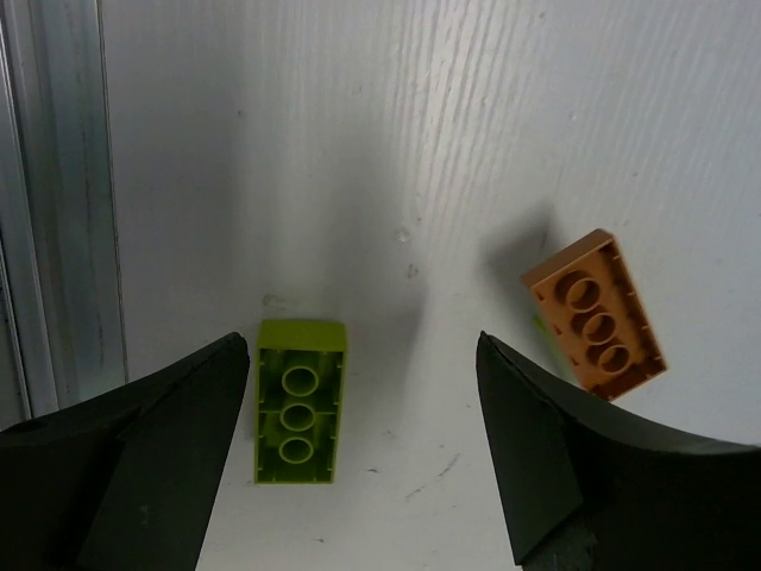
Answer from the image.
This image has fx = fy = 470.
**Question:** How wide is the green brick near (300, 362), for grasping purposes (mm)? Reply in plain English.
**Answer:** Close to 31 mm.

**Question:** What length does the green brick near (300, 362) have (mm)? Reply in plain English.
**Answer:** That's around 65 mm.

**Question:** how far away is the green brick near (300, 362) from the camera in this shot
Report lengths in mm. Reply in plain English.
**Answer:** The green brick near (300, 362) sits about 167 mm away.

